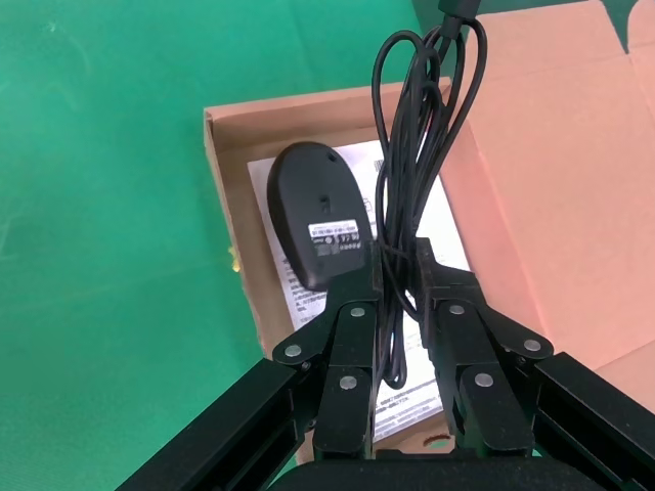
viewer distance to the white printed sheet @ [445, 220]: 33.8 centimeters
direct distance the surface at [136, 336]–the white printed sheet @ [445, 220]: 22.5 centimeters
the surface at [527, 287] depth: 29.2 centimeters
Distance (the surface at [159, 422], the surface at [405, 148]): 21.5 centimeters
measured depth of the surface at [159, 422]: 26.2 centimeters
